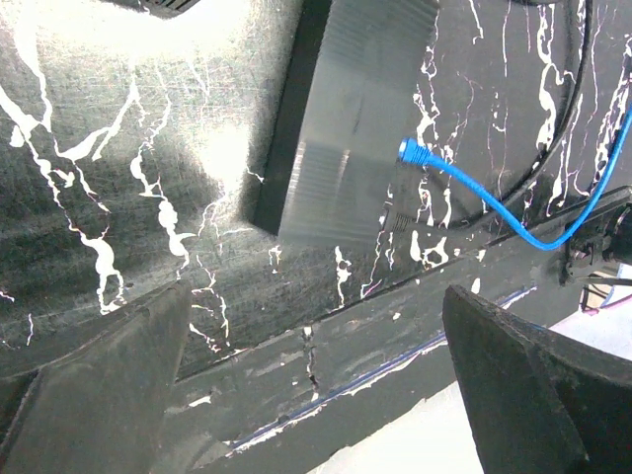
What depth would a depth sensor at the camera report for the ribbed matte-black switch seen at (x=352, y=118)? Give it in inches.
Answer: Approximately 8.8 in
From this vantage point, how far off is pixel (x=443, y=443)? Give it in inches.
Answer: Approximately 15.9 in
Could you check if pixel (x=198, y=393) is closer to the camera than 20 in?
Answer: Yep
How far is pixel (x=27, y=273) located from the ribbed matte-black switch seen at (x=352, y=118)? Give it in inches.
Answer: Approximately 6.5 in
Which one's nearer, pixel (x=599, y=287) or pixel (x=27, y=273)?
Answer: Pixel (x=27, y=273)
Depth to pixel (x=531, y=385), please. Give it in inches.
Answer: Approximately 3.4 in
